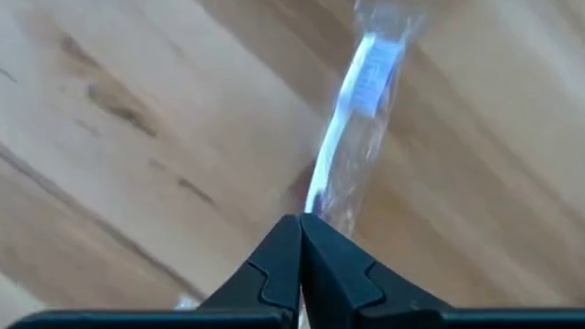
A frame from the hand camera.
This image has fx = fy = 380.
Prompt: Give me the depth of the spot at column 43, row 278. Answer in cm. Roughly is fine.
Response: 14

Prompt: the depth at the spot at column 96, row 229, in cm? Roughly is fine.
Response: 15

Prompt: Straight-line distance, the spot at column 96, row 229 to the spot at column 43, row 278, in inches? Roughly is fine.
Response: 1

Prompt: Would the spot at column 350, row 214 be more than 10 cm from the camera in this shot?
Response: yes

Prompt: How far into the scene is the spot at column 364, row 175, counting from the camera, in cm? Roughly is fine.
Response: 16

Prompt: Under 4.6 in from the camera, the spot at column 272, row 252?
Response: yes

